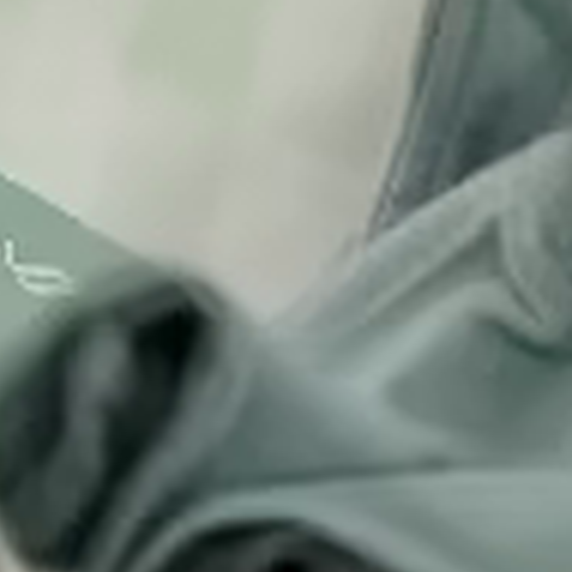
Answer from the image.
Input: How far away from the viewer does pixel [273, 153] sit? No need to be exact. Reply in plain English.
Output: In this image, the depth of pixel [273, 153] is roughly 30 cm.
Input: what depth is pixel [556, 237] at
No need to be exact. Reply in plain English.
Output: Looking through the camera, pixel [556, 237] is about 27 cm away.
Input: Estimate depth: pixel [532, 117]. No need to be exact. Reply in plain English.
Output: The photo places pixel [532, 117] at a depth of 28 cm.
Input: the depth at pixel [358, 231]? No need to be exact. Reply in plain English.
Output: The distance between the lens and pixel [358, 231] is 29 cm.
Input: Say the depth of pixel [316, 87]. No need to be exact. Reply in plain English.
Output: In camera coordinates, pixel [316, 87] has a depth of 29 cm.
